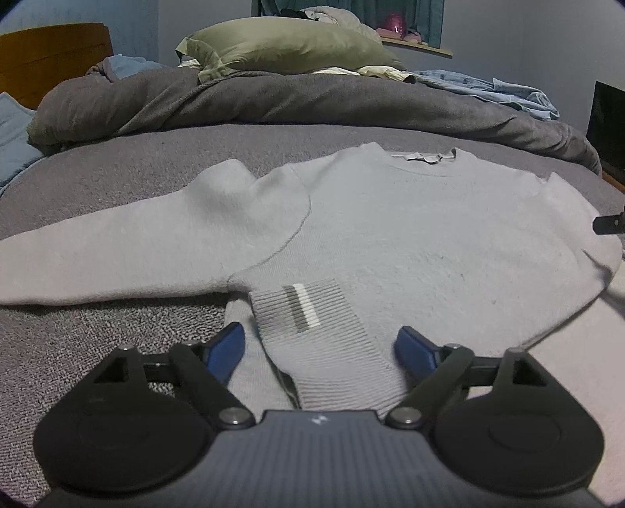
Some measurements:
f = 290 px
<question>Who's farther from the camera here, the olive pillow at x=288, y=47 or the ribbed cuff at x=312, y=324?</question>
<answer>The olive pillow</answer>
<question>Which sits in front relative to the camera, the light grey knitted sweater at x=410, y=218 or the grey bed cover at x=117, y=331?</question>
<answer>The grey bed cover</answer>
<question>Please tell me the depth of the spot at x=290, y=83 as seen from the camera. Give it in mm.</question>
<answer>597 mm</answer>
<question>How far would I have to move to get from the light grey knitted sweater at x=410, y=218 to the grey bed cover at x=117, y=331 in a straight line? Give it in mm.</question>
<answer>281 mm</answer>
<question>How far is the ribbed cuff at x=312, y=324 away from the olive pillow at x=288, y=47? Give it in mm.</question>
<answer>845 mm</answer>
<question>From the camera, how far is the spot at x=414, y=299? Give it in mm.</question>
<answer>196 mm</answer>
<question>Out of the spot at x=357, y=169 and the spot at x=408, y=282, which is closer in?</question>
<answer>The spot at x=408, y=282</answer>
